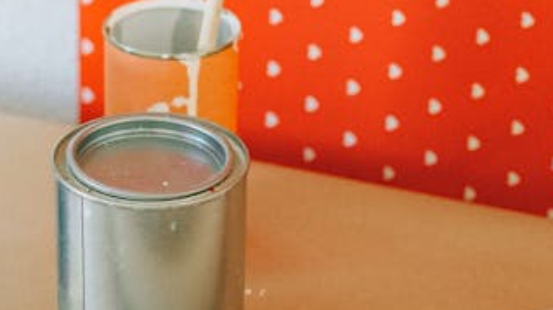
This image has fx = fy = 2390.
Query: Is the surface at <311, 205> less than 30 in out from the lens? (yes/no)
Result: No.
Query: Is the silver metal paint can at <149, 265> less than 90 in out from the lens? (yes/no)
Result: Yes.
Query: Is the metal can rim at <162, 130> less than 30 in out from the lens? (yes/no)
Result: No.
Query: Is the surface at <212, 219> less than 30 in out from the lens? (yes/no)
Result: No.
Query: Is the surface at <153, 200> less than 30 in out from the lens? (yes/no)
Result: No.
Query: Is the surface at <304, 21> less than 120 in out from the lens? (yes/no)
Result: Yes.
